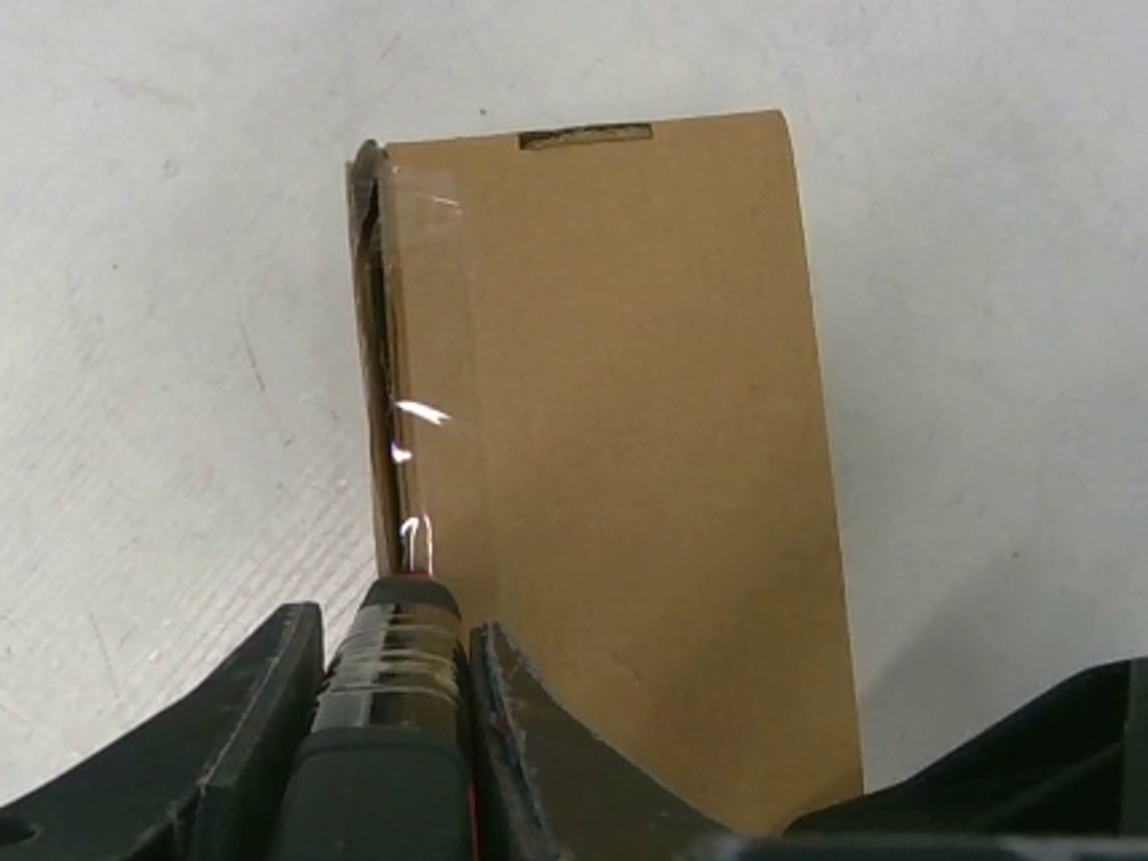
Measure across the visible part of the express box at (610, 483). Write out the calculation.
Real size ≈ 10.3 cm
Edges: (375, 505), (829, 464)
Apparent size = √((829 - 375)² + (505 - 464)²) = 456 px
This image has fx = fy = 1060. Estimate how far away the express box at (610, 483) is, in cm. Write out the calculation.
Distance = focal length × real size / apparent size = 1060 × 10.3 / 456 = 23.9 cm
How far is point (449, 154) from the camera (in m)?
0.24
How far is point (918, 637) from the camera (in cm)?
27.5
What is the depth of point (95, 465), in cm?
28.5
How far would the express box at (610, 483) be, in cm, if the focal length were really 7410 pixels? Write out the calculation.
Distance = focal length × real size / apparent size = 7410 × 10.3 / 456 = 167.4 cm
